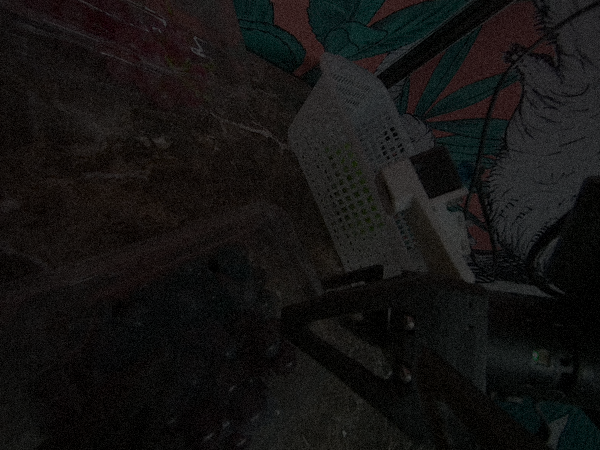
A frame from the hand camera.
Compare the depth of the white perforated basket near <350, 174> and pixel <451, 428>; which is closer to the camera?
pixel <451, 428>
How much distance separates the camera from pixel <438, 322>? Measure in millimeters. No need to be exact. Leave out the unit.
109
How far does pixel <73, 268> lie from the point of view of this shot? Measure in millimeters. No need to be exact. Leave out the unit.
149
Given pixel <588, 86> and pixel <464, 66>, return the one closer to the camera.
pixel <588, 86>
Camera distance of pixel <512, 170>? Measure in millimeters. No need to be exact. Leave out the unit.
480
